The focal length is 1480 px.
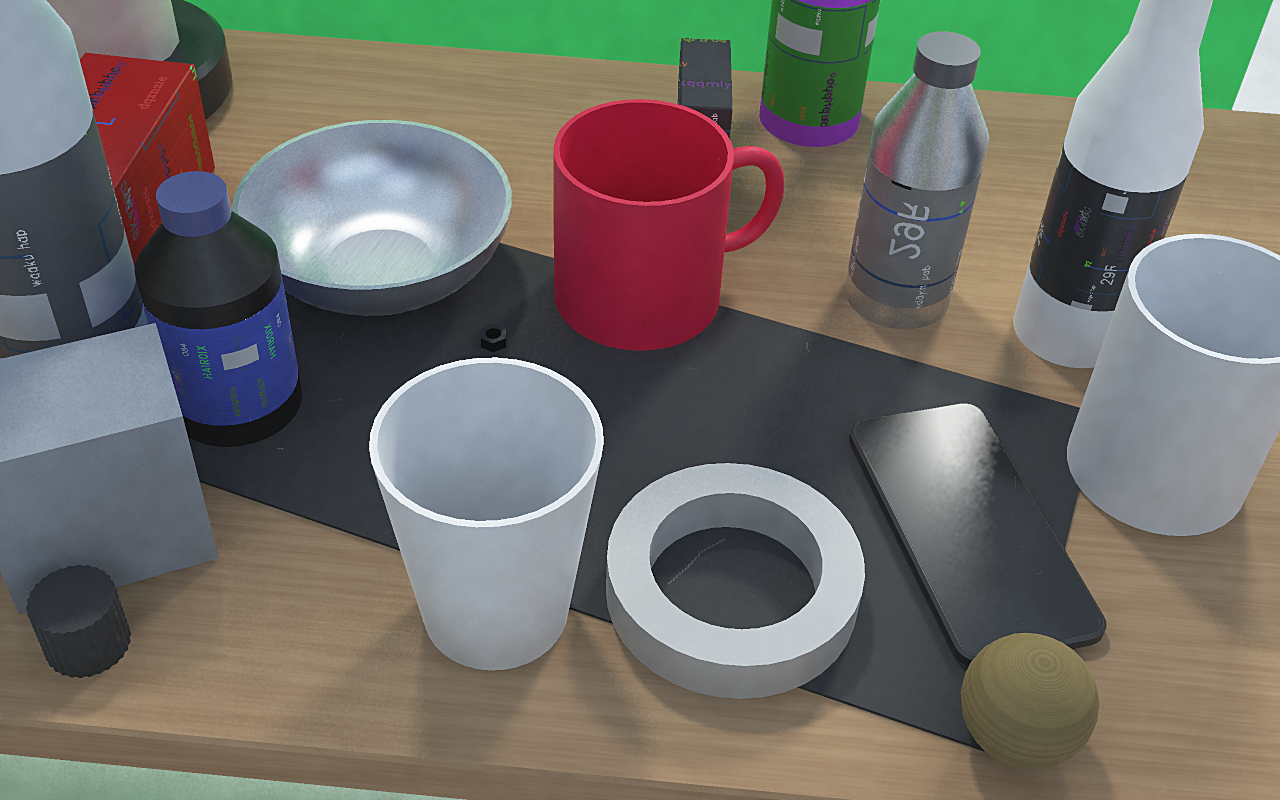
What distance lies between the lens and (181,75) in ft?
2.676

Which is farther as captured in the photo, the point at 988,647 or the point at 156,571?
the point at 156,571

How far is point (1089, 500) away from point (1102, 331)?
99 mm

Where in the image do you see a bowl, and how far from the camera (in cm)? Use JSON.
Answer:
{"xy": [377, 213], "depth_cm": 83.9}

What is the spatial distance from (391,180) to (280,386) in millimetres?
180

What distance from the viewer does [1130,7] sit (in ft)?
3.656

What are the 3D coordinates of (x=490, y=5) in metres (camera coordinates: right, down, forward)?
(-0.117, -0.308, 1.160)

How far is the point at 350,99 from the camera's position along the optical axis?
93.1 cm

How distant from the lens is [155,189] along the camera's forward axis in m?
0.793

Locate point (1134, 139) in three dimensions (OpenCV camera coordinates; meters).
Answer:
(0.228, -0.120, 0.683)

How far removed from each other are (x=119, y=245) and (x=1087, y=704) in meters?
0.470

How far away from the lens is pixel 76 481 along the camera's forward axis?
605 millimetres

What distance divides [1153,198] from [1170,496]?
0.465 feet

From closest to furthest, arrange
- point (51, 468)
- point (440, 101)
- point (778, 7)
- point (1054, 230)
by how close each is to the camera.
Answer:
1. point (51, 468)
2. point (1054, 230)
3. point (778, 7)
4. point (440, 101)

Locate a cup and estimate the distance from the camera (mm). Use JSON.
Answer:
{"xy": [489, 471], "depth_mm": 641}

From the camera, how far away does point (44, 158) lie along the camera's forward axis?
623 mm

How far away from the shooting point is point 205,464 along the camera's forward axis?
70.8 cm

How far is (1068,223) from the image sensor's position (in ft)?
2.394
